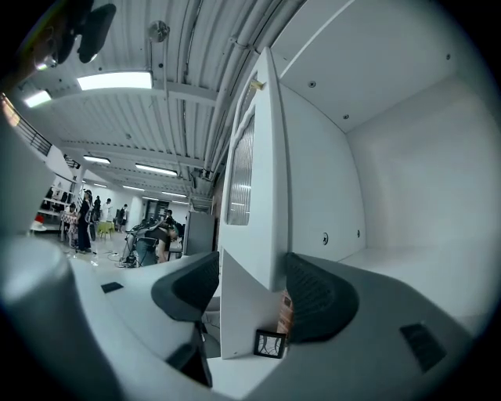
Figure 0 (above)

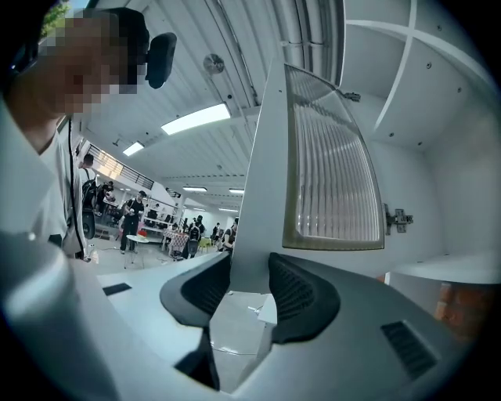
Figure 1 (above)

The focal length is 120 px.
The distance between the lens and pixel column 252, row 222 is 10 cm.
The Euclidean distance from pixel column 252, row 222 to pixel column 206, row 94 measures 186 cm.
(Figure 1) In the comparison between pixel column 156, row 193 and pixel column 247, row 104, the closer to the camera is pixel column 247, row 104.
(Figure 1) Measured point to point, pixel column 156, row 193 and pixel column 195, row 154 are 293 cm apart.
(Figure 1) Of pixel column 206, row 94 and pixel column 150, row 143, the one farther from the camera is pixel column 150, row 143.
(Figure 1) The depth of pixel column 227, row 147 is 224 cm.
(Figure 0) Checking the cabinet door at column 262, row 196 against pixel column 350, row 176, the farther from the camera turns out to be pixel column 350, row 176.
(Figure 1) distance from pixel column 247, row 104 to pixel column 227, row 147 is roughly 102 cm
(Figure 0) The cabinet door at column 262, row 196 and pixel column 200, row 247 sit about 239 cm from each other.
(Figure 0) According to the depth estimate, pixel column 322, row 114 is 20 cm from the camera.
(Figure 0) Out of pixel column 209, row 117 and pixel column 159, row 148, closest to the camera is pixel column 209, row 117.
